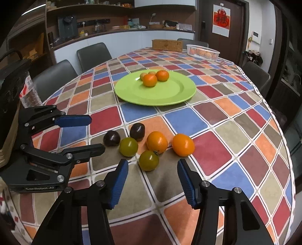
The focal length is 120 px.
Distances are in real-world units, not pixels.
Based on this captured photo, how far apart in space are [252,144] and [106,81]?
47.1 centimetres

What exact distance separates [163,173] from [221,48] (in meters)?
2.532

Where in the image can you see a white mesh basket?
(202, 52)

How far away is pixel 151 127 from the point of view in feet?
0.705

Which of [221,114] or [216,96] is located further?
[216,96]

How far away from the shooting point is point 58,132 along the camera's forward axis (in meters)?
0.210

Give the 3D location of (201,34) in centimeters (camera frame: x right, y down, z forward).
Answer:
(93.0, -182.0, 152.9)

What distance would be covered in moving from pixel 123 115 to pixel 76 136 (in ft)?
0.359

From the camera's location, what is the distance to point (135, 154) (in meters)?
0.177

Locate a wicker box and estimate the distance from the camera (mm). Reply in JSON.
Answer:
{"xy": [166, 45], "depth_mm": 771}

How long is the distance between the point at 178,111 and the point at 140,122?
84 mm

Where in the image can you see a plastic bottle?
(30,94)

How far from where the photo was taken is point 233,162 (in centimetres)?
15.8

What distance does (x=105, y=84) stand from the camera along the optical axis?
14.19 inches

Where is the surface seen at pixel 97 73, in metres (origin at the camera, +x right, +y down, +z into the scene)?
(-0.263, -0.267, 0.459)

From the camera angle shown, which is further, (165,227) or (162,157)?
(162,157)

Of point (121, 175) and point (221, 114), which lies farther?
point (221, 114)

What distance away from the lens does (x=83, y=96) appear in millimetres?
313

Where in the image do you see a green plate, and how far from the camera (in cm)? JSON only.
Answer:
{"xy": [170, 96], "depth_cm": 27.8}

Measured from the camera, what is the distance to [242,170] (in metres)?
0.146

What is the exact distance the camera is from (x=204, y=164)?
0.162 m
